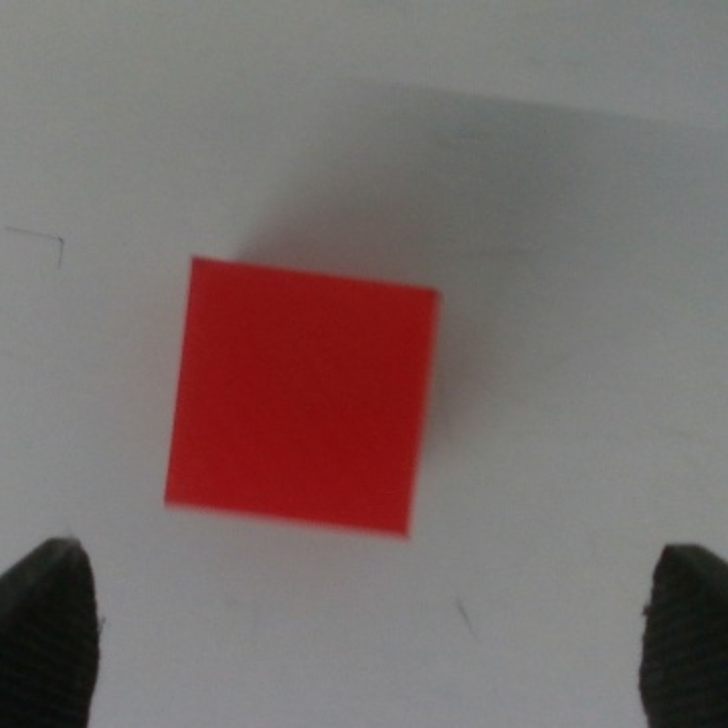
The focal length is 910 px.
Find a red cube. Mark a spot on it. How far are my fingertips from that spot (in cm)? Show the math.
Where the fingertips would meet: pixel (364, 615), depth ≈ 11.9 cm
Red cube: pixel (306, 342), depth ≈ 18.0 cm
Ahead = object depth − fingertip depth = 18.0 − 11.9 = 6.1 cm
Right of the fingertips ≈ -0.8 cm
Down from the fingertips ≈ -3.7 cm
Distance = √(ahead² + right² + down²) = √(6.1² + (-0.8)² + (-3.7)²) = 7.2 cm
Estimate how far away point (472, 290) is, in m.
0.230
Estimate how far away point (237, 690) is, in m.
0.235
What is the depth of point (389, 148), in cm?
22.8
